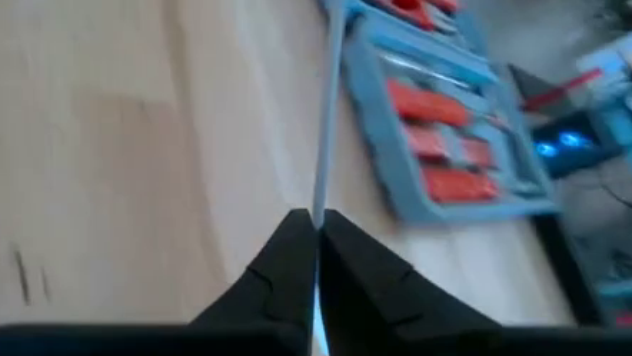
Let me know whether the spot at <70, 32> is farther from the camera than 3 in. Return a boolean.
True
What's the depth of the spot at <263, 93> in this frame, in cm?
21.7
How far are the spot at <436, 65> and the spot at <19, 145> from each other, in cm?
27.3
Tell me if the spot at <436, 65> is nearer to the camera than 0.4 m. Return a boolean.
True
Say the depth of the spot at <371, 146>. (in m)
0.264
